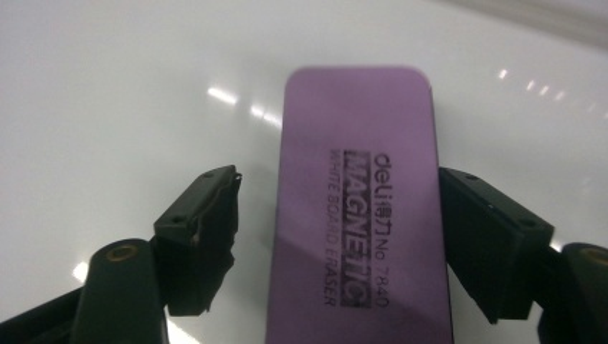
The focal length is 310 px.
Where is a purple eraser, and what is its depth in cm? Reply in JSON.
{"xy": [360, 277], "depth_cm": 9.4}
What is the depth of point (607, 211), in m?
0.12
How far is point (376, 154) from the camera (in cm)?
10.5
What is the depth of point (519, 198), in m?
0.12
